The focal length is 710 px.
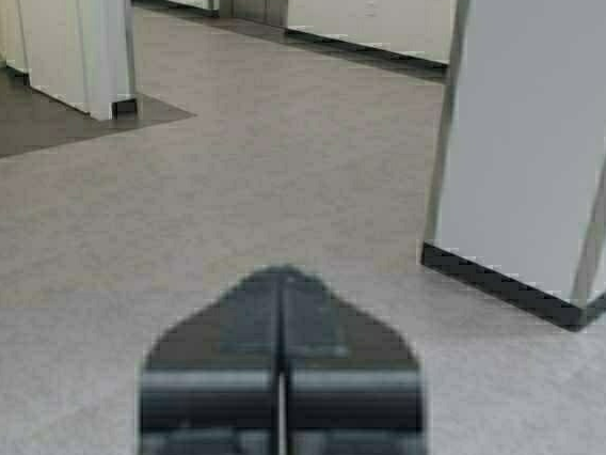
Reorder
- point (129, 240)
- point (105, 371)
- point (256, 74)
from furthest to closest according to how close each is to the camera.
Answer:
1. point (256, 74)
2. point (129, 240)
3. point (105, 371)

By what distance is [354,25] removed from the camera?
20.561 ft

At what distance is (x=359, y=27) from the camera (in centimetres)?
623.8

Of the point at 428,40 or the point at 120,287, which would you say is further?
the point at 428,40

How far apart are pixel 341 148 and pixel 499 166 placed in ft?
5.243

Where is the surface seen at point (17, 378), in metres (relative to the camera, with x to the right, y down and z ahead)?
(-0.808, 0.428, 1.963)

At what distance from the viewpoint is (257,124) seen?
421.0 cm

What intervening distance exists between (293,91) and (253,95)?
0.308 m

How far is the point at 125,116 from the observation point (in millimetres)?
4225

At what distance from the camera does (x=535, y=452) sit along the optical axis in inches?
70.13

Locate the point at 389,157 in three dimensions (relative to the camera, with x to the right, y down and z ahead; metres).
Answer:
(0.461, -0.373, 3.779)

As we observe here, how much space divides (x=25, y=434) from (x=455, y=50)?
5.546ft

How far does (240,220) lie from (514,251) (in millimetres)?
1149

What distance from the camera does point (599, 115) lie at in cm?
207.3

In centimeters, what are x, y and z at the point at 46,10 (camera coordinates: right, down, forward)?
(-154.2, -130.6, 426.4)

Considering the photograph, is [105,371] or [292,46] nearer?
[105,371]

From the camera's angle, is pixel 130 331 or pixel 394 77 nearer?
pixel 130 331

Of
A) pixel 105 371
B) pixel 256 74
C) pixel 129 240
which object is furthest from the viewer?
pixel 256 74

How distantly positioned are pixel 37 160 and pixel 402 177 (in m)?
1.822

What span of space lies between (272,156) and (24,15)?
202.7cm

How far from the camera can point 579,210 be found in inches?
86.03

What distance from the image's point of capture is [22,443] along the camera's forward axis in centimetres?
173.1

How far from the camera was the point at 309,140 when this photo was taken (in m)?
3.981
